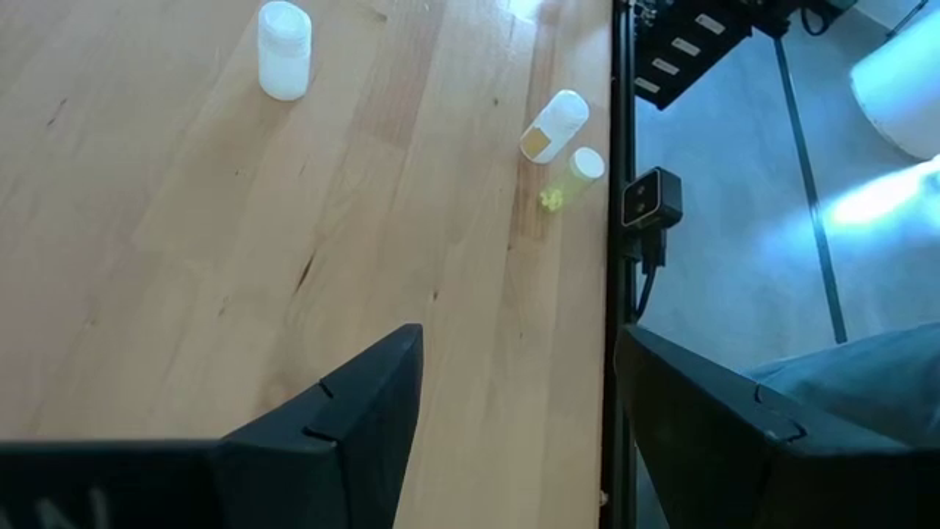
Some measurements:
After a horizontal mirror of the image, is the small whitish bottle at (563, 116) found to the left or right of the white bottle at (285, 28)?
left
Rotating the picture 90 degrees counterclockwise, which would sit farther left, the small whitish bottle at (563, 116) or the white bottle at (285, 28)?
the white bottle
Someone facing the camera is told to glance toward the white bottle at (285, 28). With 12 o'clock straight ahead, should they glance nearer 9 o'clock or 3 o'clock?
3 o'clock
